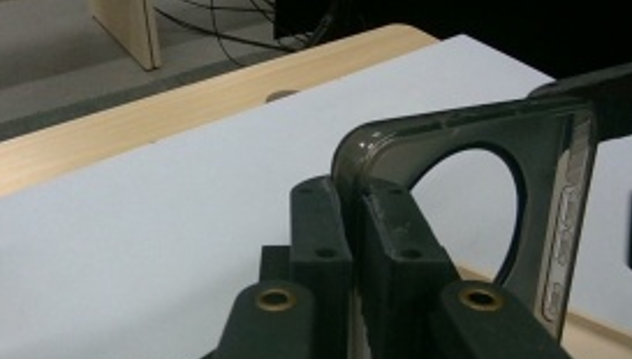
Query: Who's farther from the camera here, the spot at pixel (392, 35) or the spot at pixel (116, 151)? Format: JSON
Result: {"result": "spot at pixel (392, 35)"}
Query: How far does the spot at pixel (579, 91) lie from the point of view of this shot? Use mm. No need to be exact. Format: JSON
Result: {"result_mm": 164}
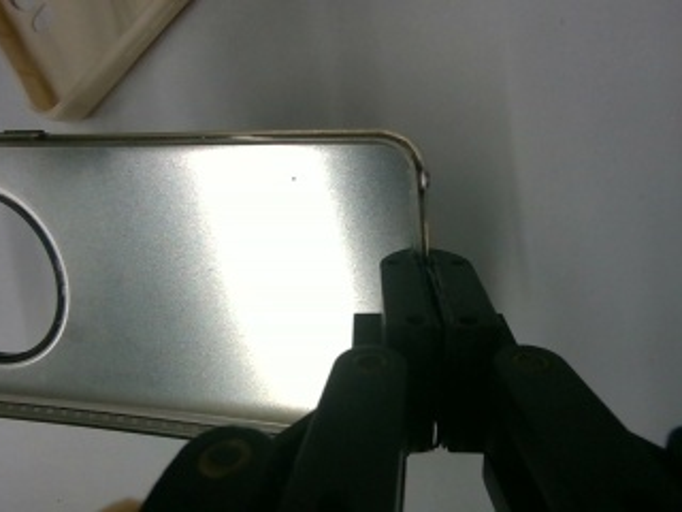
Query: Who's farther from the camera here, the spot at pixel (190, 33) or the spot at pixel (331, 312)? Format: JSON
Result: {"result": "spot at pixel (190, 33)"}
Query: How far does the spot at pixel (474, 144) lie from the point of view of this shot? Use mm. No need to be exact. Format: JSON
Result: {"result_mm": 137}
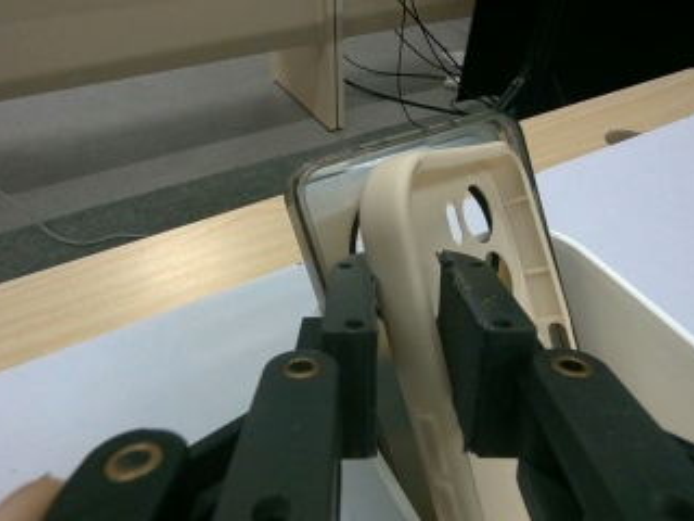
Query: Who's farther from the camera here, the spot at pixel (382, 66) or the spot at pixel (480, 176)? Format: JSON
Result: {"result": "spot at pixel (382, 66)"}
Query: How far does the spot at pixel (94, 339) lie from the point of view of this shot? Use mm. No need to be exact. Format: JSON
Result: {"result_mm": 253}
